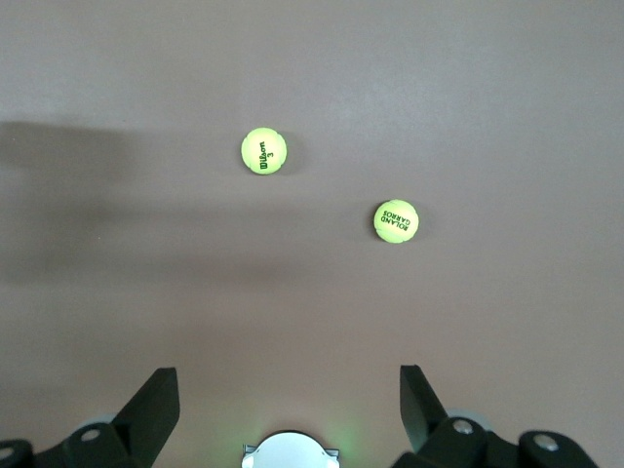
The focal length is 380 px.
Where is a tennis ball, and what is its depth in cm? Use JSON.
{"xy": [263, 148], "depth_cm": 54.8}
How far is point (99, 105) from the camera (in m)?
0.59
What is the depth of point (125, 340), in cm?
68.5
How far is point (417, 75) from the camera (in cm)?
57.6
